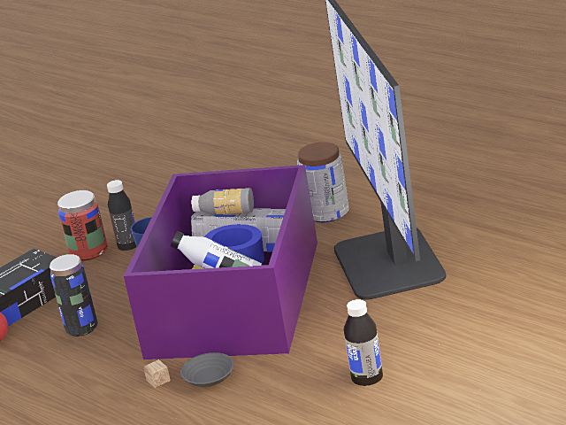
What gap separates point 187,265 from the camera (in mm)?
2663

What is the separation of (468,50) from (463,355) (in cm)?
134.7

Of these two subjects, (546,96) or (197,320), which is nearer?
(197,320)

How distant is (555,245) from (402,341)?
15.48 inches

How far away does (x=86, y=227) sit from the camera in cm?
271.3

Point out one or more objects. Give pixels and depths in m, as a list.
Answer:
- jar (72, 295): 2.450 m

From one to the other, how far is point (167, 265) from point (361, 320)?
19.60 inches

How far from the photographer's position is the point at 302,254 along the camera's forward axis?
2.508 meters

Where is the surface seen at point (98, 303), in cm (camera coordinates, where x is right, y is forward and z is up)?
(-34.8, 259.1, -17.1)

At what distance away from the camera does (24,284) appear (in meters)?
2.572

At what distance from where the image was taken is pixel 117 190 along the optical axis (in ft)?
8.889

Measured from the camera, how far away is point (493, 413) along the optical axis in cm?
210.6

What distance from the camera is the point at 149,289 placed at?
7.615ft

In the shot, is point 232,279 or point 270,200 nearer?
point 232,279

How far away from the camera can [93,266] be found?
2.722 m

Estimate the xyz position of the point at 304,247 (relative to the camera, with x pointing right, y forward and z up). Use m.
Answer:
(0.040, 2.537, -0.065)

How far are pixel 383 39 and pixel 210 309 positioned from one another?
1.456m

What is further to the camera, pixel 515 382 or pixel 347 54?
pixel 347 54
